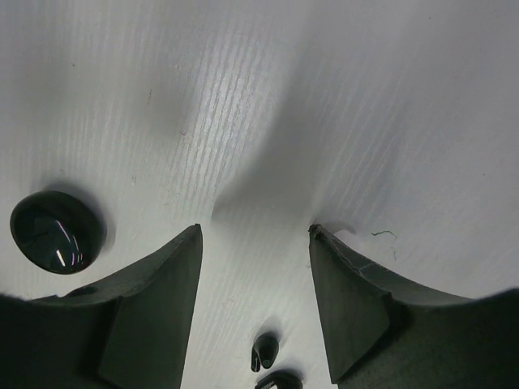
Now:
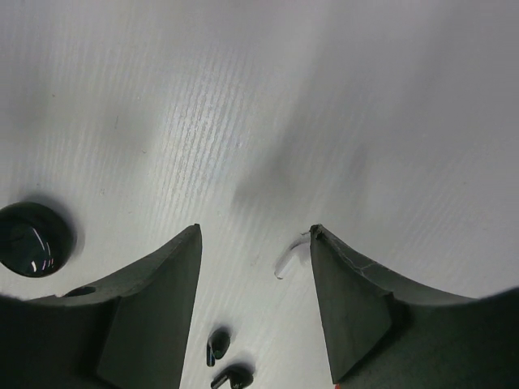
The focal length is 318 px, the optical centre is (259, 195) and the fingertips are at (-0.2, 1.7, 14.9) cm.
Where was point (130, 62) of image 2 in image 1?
[166, 20]
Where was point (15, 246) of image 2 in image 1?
[40, 240]
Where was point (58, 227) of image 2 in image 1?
[86, 219]
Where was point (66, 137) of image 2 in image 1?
[90, 115]
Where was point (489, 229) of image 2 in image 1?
out of view
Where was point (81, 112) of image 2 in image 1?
[107, 84]
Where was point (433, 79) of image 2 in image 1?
out of view
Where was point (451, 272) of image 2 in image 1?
out of view
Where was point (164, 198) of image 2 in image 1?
[206, 188]
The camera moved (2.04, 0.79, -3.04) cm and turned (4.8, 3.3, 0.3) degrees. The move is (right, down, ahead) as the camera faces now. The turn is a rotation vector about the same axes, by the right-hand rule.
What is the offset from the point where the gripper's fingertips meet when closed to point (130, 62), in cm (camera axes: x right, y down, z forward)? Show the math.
In image 1: (166, 20)
Lens distortion: small
Without the rotation = (166, 20) rotated by (-4.8, -3.3, -0.3) degrees = (149, 51)
Disparity in x = 149 - 130 = 19 px
Pixels from centre = 149 - 259 = -110 px
Depth = (focal length * move right - pixels from centre * move ahead) / disparity = (318 * 2.04 - (-110) * (-3.04)) / 19 = (648.72 - 334.4) / 19 = 314.32 / 19 = 16.5 cm
Right of the camera = (x - centre x) * depth / focal length = (130 - 259) * 16.5 / 318 = -6.7 cm
Down from the camera = (y - centre y) * depth / focal length = (62 - 195) * 16.5 / 318 = -6.9 cm
Offset = (right, down, depth) - fingertips = (-6.7, -6.9, 16.5) - (-0.2, 1.7, 14.9) = (-6.5, -8.6, 1.6) cm
Is that point where the fingertips would close? no
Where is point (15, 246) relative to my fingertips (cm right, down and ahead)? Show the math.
In image 1: (40, 240)
Lens distortion: small
Without the rotation = (40, 240) rotated by (-4.8, -3.3, -0.3) degrees = (8, 271)
Disparity in y = 271 - 246 = 25 px
Pixels from centre = 271 - 195 = 76 px
Depth = (focal length * move down - pixels from centre * move ahead) / disparity = (318 * 0.79 - 76 * (-3.04)) / 25 = (251.22 - (-231.04)) / 25 = 482.26 / 25 = 19.3 cm
Right of the camera ≈ -15.0 cm
Down from the camera ≈ 3.2 cm
Offset = (right, down, depth) - fingertips = (-15.0, 3.2, 19.3) - (-0.2, 1.7, 14.9) = (-14.8, 1.5, 4.4) cm
Is that point where the fingertips would close? no
